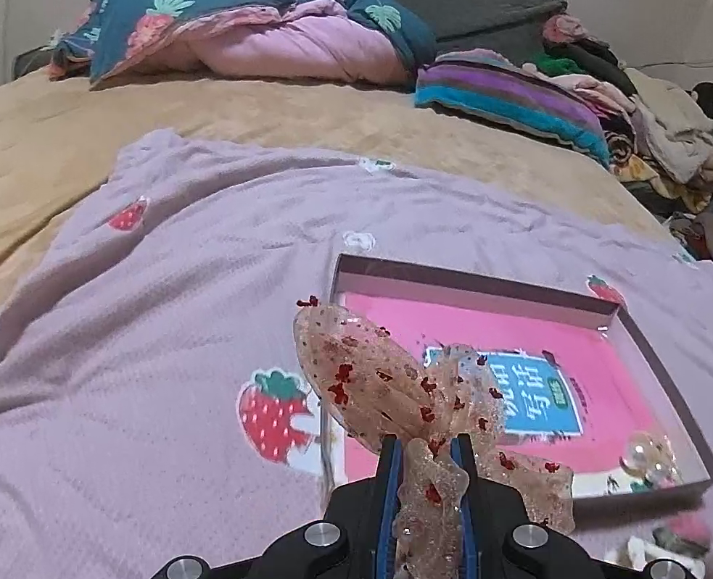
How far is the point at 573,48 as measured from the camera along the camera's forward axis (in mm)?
1538

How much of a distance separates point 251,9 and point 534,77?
815 mm

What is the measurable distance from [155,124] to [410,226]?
1.839 ft

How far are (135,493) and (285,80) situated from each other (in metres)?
1.154

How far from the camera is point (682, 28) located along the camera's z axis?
5.377ft

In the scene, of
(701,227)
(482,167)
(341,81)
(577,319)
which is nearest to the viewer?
(577,319)

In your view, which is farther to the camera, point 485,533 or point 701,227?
point 701,227

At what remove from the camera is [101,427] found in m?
0.245

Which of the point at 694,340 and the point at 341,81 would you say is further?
the point at 341,81

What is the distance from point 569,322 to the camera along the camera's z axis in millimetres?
426

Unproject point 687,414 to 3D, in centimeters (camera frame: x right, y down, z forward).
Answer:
(28.1, 10.1, 29.3)

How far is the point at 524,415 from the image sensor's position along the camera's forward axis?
0.313m

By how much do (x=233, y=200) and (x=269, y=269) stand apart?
13.9 cm

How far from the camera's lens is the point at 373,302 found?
0.398 m

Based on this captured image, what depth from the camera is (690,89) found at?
1.661 meters

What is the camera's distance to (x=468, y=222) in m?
0.563

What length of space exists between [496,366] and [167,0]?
1196mm

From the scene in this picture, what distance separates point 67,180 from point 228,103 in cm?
44.7

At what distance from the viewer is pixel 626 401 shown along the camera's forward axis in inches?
13.60

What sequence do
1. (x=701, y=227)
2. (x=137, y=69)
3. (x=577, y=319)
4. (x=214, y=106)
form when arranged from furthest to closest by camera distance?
(x=701, y=227), (x=137, y=69), (x=214, y=106), (x=577, y=319)

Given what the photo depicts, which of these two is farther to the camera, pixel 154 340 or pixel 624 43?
pixel 624 43

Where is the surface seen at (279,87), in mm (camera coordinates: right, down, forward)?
(-214, -530, 1079)

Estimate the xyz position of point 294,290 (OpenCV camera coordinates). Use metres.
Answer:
(-0.054, 0.000, 0.382)
